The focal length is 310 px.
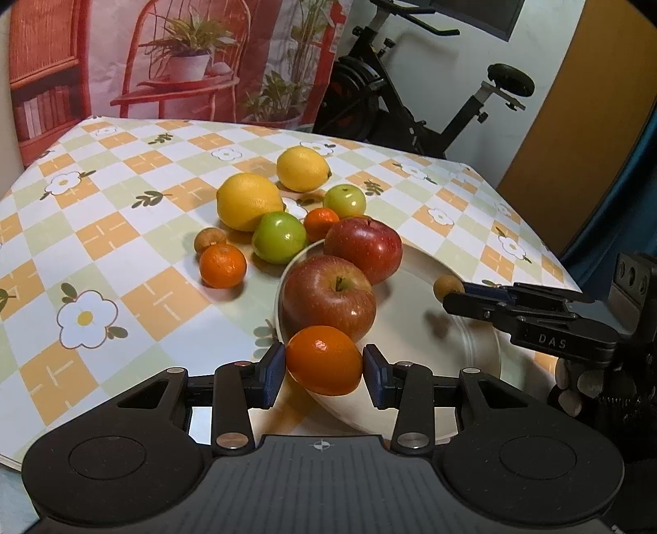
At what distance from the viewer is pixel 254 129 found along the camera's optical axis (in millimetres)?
495

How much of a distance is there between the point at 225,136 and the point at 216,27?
1.934ft

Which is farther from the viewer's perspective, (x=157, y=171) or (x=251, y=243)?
(x=157, y=171)

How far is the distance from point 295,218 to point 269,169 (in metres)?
0.175

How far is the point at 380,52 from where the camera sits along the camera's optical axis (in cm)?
111.0

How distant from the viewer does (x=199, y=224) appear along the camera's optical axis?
29.1 centimetres

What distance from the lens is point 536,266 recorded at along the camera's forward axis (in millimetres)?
415

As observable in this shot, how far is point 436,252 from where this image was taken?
36.1cm

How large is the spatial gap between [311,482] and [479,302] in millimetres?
210

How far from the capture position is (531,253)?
1.449ft

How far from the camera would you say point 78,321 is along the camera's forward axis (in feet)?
0.605

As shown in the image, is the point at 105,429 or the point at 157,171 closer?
the point at 105,429

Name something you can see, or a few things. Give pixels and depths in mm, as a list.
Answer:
- orange (322, 360): 136 mm
- plate (472, 341): 259 mm

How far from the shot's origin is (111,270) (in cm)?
22.5

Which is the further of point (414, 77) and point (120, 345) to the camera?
point (414, 77)

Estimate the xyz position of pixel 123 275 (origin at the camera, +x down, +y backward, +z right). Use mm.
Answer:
(-2, -226, -172)

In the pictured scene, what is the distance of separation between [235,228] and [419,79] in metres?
1.520

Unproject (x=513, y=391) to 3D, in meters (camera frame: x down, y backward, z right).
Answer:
(0.034, -0.075, 0.058)
